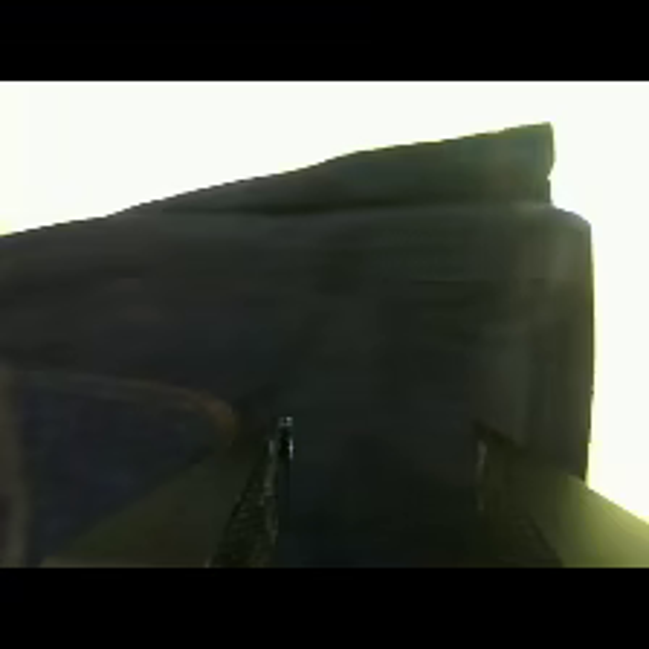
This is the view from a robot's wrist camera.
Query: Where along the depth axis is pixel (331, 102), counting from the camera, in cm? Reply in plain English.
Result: From the lens, pixel (331, 102) is about 21.8 centimeters away.
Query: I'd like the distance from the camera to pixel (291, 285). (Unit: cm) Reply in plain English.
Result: Measured from the camera, pixel (291, 285) is 19.1 centimeters away.
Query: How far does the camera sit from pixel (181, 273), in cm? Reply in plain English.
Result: From the lens, pixel (181, 273) is about 20.1 centimeters away.
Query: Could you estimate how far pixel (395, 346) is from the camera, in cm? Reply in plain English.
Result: The scene depth at pixel (395, 346) is 18.1 centimeters.
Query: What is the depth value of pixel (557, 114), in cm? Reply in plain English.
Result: The distance from the camera to pixel (557, 114) is 18.5 centimeters.
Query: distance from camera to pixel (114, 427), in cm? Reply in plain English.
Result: Pixel (114, 427) has a depth from the camera of 20.3 centimeters.
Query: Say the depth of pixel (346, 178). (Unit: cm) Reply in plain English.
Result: Pixel (346, 178) sits 19.3 centimeters from the camera.
